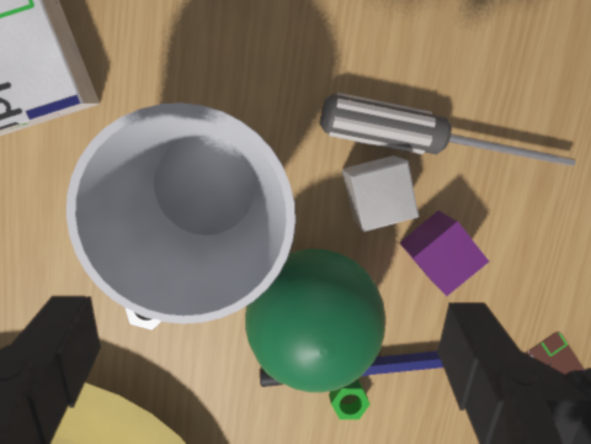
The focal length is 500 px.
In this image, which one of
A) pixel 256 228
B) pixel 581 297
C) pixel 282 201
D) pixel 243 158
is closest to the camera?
pixel 282 201

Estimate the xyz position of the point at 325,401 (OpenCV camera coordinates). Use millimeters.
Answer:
(17, 103, 287)

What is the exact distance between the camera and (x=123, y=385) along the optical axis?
0.908ft

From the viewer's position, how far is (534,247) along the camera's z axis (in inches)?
10.82

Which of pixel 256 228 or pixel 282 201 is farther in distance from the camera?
pixel 256 228

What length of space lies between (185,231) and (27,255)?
0.269 feet

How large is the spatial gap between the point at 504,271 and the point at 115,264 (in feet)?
0.67

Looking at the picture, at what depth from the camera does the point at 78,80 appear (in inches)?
8.75

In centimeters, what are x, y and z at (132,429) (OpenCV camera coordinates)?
(-8.7, 11.0, 26.6)

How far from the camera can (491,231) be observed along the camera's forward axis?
0.27 metres

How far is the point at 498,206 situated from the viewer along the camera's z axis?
10.56 inches

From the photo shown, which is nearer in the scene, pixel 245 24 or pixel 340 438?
pixel 245 24

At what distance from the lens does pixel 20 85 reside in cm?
21.5

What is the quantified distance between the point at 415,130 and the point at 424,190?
3.9cm

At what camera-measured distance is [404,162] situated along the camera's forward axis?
0.23 metres

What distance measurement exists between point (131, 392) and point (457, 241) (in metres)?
0.19

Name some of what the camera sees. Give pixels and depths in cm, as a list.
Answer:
- block (445, 252): 24.3 cm
- cup (180, 212): 25.3 cm
- ball (317, 322): 20.6 cm
- screwdriver (406, 128): 23.6 cm
- nut (351, 408): 28.4 cm
- cube (381, 193): 23.4 cm

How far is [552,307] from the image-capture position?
11.17 inches
